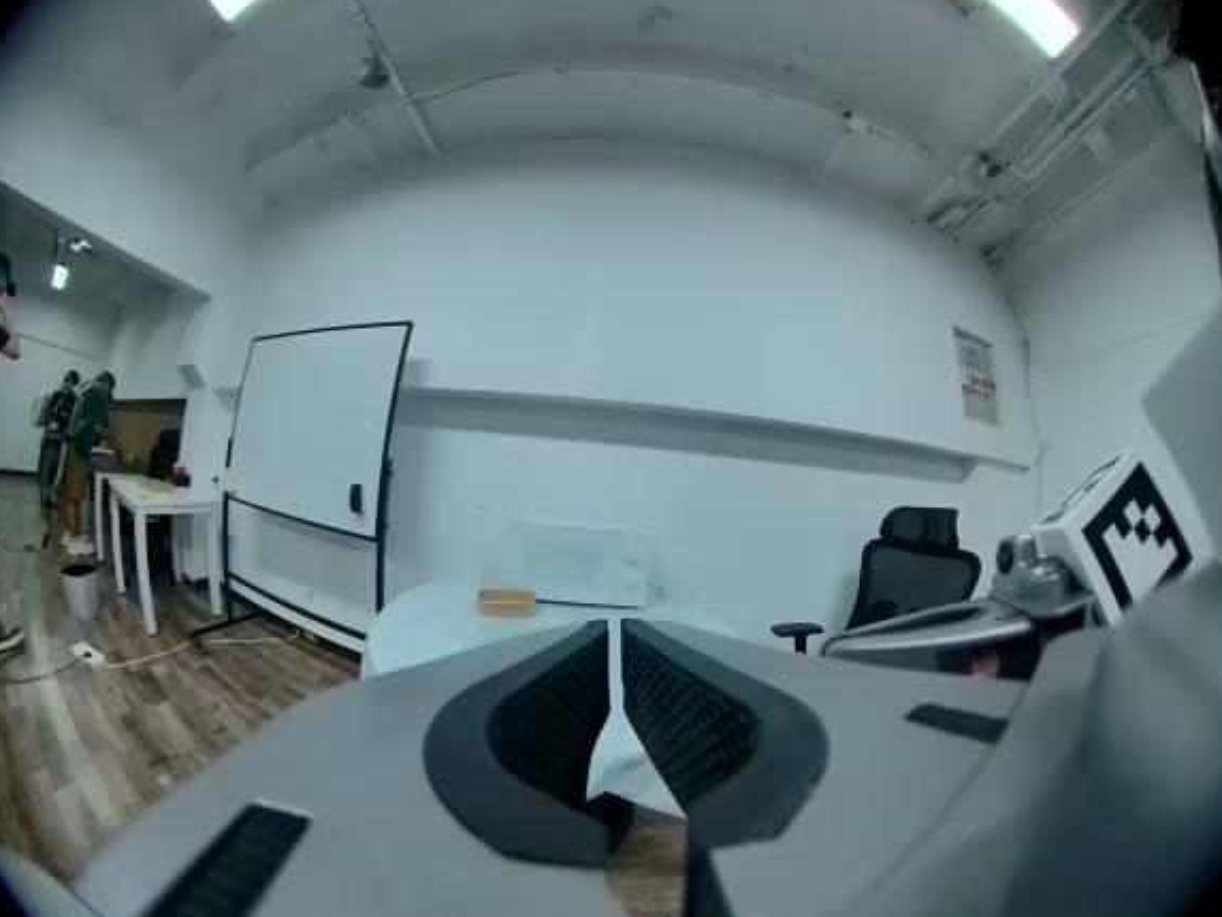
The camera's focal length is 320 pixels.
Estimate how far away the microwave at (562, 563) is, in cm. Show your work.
Real size ≈ 44.9 cm
Edge pixels: (505, 558), (647, 571)
Size in pixels = √((647 - 505)² + (571 - 558)²) = 143 px
Distance from the camera = focal length · real size / size in pixels = 320 · 44.9 / 143 = 100.5 cm
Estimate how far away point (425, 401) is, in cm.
144.3
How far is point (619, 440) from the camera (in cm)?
140.1
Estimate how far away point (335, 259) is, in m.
1.381
